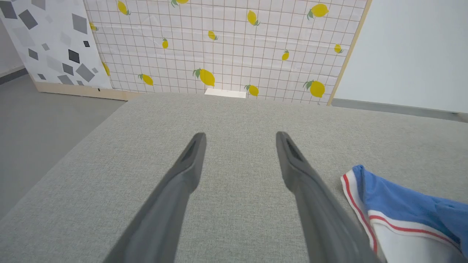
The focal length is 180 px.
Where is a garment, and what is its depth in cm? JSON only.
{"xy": [415, 223], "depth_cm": 20.5}
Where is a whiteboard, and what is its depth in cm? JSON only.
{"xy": [405, 71], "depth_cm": 91.0}
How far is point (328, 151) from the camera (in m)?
0.293
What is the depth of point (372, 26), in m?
0.807
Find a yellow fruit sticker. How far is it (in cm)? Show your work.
Location: (200, 72)
Opposite edges: (195, 69), (214, 83)
Size in the image = sqrt((214 - 195)^2 + (83 - 69)^2) = 24 px
Real size: about 10.8 cm
Distance from the camera = focal length * real size / size in the image = 180 * 10.8 / 24 = 81.0 cm
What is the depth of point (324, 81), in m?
0.831
